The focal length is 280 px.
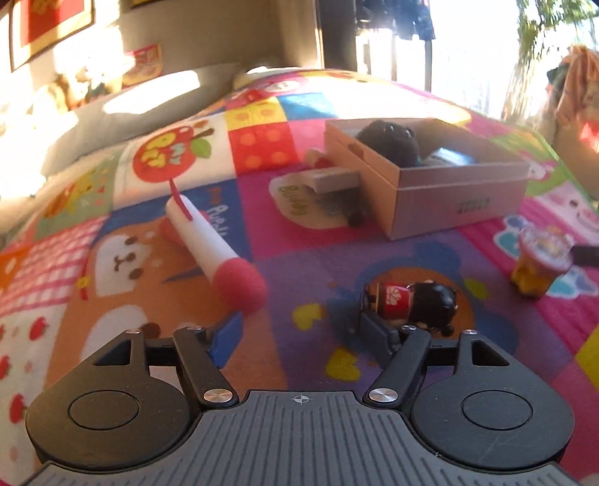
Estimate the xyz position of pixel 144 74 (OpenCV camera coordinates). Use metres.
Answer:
(-0.821, -0.904, 1.099)

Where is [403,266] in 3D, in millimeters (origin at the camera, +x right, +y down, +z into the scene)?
(81, 16, 209)

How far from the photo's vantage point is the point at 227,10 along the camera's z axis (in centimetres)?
104.9

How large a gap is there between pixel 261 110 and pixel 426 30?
6.133 feet

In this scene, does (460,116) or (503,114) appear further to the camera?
(503,114)

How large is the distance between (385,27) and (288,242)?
6.128 feet

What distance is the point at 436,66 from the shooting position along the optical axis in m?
2.136

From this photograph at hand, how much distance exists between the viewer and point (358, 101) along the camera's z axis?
1.547 feet

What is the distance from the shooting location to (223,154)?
38.6 cm

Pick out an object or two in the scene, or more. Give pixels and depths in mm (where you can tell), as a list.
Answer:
- open cardboard box (442, 194): 215 mm
- round printed tub (543, 262)
- patchwork play mat (307, 258): 226 mm
- dark plush toy (389, 140): 247 mm

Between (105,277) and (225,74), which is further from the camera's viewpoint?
(225,74)

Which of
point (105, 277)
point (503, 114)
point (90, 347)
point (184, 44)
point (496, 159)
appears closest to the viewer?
point (90, 347)

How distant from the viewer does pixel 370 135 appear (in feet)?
0.840

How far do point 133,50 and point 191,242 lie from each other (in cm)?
153.2

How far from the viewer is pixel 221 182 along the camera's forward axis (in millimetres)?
362

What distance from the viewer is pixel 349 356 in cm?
15.3

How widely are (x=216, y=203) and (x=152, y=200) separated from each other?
109mm

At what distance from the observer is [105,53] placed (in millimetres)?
940
